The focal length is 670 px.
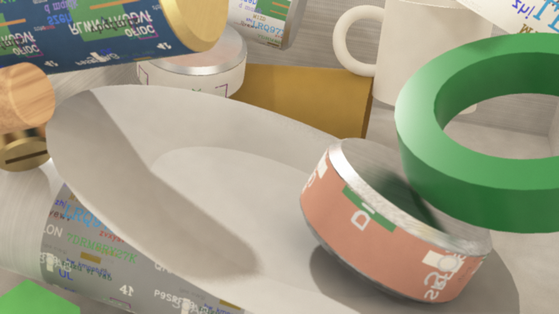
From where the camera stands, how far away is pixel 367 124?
23.24 inches

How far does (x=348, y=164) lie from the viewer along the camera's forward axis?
0.930 ft

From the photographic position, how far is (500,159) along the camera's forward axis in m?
0.266

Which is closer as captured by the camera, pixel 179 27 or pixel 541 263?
pixel 179 27

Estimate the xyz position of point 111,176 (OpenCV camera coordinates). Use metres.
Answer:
(-0.071, 0.008, 0.285)

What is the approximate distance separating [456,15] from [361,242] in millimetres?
259

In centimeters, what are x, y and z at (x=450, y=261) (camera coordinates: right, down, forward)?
(6.9, 4.2, 27.1)

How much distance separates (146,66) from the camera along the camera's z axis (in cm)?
50.2

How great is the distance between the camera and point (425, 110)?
0.300 metres

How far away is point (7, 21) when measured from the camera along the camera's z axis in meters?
0.303

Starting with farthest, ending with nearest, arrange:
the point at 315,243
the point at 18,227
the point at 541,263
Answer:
the point at 541,263 → the point at 18,227 → the point at 315,243

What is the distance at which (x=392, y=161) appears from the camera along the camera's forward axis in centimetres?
31.9

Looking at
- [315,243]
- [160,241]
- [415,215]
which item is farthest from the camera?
[315,243]

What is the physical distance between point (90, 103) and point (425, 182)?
170mm

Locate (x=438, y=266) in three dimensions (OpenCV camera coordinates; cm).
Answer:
(6.4, 4.4, 27.1)

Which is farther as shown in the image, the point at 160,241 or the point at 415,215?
the point at 415,215

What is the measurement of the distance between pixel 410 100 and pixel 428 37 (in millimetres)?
189

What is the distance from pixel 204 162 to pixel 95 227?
0.065 m

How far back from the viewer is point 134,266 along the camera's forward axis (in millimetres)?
335

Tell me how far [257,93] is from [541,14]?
23.4 cm

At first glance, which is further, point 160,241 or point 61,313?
point 61,313

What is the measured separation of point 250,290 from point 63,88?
0.322m

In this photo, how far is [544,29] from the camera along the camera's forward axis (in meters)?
0.387
